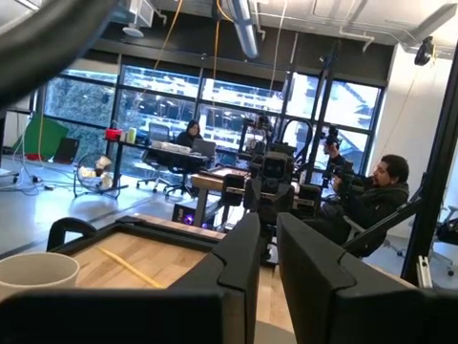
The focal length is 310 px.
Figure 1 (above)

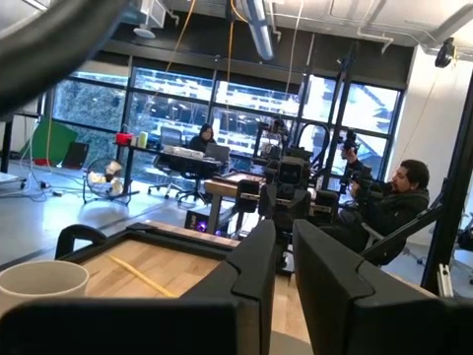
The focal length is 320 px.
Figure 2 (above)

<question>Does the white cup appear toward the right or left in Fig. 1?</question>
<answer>left</answer>
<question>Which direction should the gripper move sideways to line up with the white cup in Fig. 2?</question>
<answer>left</answer>
